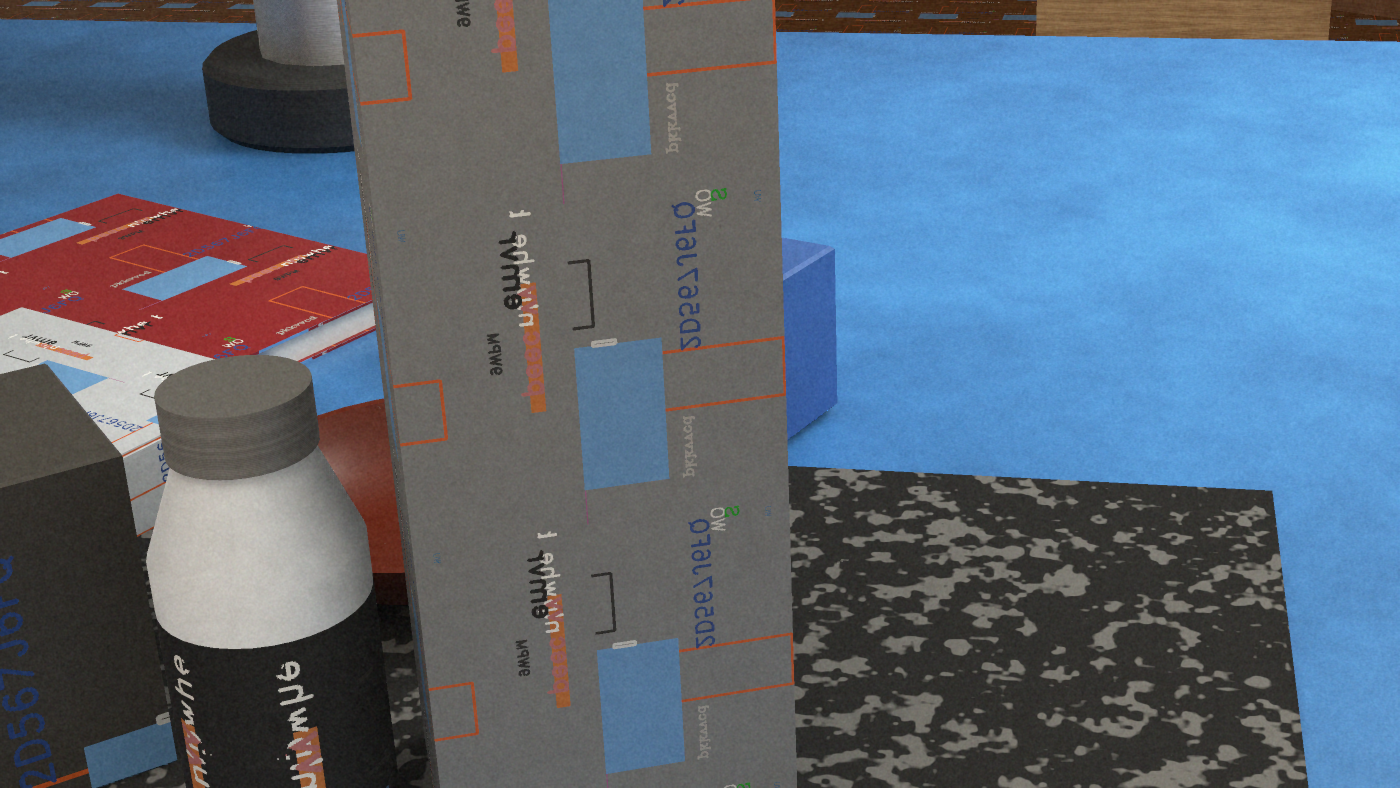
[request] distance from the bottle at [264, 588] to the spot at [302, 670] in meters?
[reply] 0.020 m
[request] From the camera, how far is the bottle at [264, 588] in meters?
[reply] 0.381 m
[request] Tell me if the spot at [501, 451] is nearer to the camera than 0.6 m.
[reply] Yep
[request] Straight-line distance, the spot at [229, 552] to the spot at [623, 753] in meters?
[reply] 0.089 m
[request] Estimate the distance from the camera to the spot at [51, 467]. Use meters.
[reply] 0.431 m
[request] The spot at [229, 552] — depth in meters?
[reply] 0.380 m
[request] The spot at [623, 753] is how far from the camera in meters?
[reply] 0.404 m
